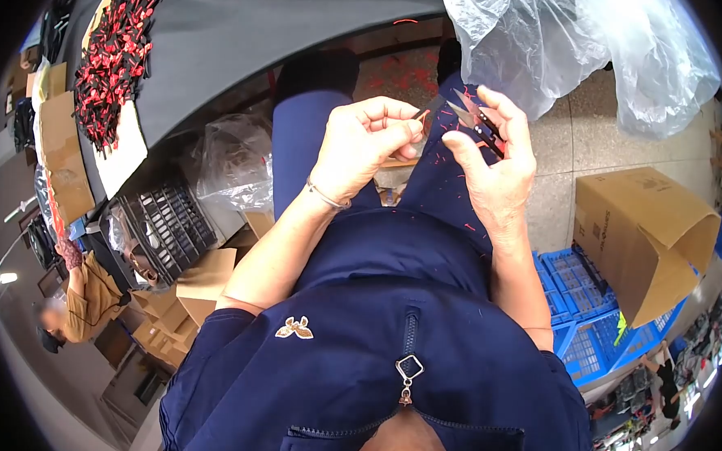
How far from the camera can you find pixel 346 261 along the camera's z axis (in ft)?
0.959

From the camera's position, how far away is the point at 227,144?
69.8cm

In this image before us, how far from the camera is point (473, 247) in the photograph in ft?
1.067

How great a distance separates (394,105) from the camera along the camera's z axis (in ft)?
0.720

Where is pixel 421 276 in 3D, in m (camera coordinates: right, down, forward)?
(0.068, 0.058, 0.274)

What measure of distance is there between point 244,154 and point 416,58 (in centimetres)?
70.4

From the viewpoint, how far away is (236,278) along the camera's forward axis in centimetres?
28.2

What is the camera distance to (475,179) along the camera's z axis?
0.200 meters

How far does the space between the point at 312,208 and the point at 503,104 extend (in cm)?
19.8

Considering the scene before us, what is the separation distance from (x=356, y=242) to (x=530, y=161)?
0.215m

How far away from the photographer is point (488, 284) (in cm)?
30.9

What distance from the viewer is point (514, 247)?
224 mm

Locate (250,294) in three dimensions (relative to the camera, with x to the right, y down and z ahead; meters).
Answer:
(-0.137, 0.085, 0.281)

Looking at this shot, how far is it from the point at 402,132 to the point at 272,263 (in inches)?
7.61

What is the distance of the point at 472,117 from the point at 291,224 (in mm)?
199

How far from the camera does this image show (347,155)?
0.216 meters

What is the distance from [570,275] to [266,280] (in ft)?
4.202

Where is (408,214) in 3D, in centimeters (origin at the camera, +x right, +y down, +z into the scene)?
(6.4, -1.5, 33.7)
